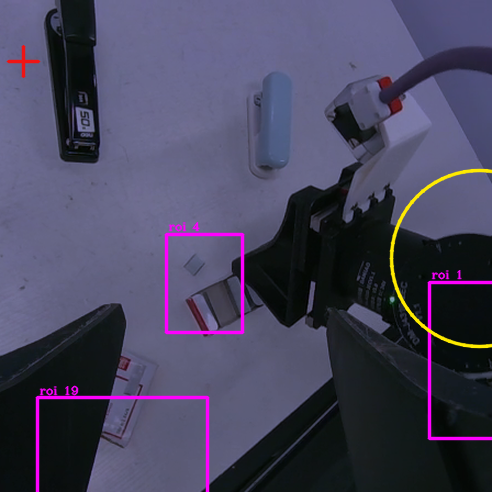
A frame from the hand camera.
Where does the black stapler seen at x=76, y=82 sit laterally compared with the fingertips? Left by 13cm.
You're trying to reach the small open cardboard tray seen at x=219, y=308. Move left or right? Left.
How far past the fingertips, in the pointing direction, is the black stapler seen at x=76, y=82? 25cm.
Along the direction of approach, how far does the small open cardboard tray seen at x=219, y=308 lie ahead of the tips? 14cm.
